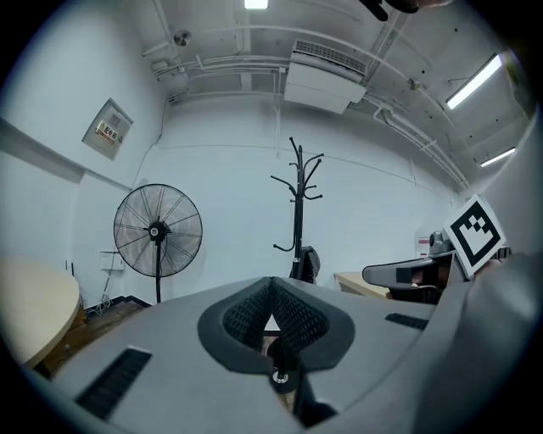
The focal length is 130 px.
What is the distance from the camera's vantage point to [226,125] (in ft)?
5.080

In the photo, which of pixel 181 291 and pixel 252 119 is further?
pixel 252 119

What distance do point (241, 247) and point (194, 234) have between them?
0.486m

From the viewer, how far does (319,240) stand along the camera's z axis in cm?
138.5

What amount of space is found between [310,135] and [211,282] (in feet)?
7.464

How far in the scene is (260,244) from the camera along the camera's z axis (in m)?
1.330

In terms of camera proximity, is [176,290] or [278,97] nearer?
[176,290]

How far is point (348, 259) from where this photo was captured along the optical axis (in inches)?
53.72

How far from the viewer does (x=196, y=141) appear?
1470 mm

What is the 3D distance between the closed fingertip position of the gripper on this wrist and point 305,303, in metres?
0.044

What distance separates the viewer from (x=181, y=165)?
4.578ft

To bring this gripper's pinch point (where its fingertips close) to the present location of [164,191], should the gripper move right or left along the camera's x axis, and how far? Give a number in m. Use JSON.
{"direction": "left", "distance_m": 0.954}

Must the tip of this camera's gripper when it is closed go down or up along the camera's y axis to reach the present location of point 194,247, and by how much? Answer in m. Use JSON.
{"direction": "down", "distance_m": 0.265}

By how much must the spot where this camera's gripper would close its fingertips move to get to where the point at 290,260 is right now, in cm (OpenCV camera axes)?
(20.0, 44.0, 121.2)

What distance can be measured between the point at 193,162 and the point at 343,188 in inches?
76.41

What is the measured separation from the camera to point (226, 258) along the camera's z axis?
4.172ft

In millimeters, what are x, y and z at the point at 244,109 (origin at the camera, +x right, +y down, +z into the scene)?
(-400, -1602, 1621)

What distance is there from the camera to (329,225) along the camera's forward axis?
56.14 inches

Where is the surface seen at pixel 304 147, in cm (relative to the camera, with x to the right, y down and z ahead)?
(44.5, -91.4, 159.0)

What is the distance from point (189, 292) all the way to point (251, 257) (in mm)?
834

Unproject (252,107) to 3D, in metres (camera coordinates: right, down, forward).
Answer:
(-0.289, -1.667, 1.640)

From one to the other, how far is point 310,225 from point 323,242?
260 mm

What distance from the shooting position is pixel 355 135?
174.3 cm

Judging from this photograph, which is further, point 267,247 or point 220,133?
point 220,133

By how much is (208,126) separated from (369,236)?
2.680m
